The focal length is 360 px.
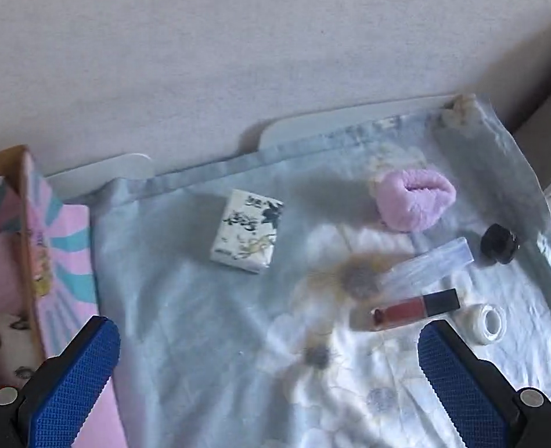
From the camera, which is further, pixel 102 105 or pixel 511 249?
pixel 511 249

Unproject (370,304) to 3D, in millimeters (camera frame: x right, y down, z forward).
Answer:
(76, 64, 275)

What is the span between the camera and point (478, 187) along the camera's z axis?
354 millimetres

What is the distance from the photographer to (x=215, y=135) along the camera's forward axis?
29.2 cm

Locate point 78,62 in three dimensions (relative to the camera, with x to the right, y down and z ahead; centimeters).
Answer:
(-11.9, -9.9, 17.8)

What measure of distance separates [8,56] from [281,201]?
238 mm

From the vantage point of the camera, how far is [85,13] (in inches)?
6.04

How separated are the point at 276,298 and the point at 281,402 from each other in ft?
0.258

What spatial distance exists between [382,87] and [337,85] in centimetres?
5.5

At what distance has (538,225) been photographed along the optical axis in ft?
1.084

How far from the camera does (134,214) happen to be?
28.0 cm

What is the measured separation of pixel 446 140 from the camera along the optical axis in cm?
37.9

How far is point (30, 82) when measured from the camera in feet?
0.574

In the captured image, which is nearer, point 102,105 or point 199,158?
point 102,105

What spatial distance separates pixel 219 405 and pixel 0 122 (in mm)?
252

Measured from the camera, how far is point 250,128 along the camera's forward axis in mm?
302

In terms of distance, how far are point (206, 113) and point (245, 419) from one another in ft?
0.752

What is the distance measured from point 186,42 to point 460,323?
308 mm

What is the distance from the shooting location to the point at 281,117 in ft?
0.998

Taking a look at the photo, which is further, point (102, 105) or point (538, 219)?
point (538, 219)

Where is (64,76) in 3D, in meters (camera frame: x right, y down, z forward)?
(-0.131, -0.093, 0.183)
